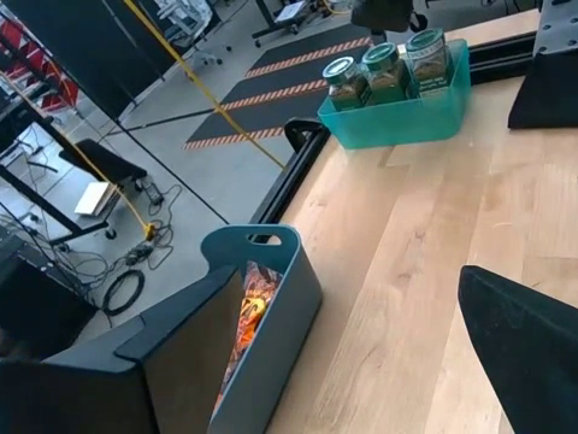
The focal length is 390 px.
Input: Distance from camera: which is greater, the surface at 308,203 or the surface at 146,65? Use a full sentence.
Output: Between the surface at 308,203 and the surface at 146,65, the more distant from the lens is the surface at 146,65.
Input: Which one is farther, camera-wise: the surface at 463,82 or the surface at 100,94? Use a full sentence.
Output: Ranking the surface at 463,82 and the surface at 100,94 by depth, the farther comes out as the surface at 100,94.
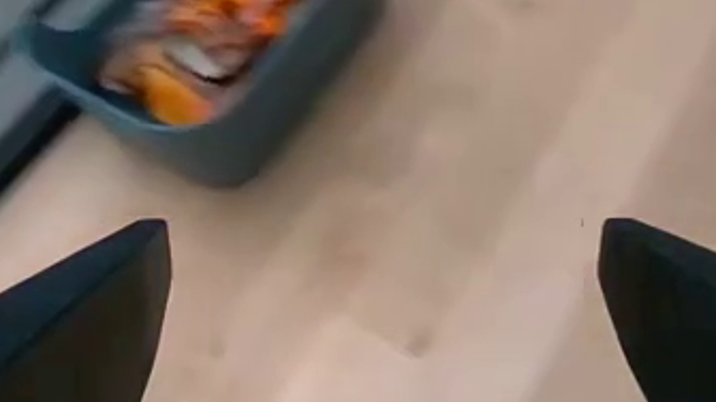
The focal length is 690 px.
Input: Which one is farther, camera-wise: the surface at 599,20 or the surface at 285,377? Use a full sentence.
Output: Ranking the surface at 599,20 and the surface at 285,377 by depth, the farther comes out as the surface at 599,20.
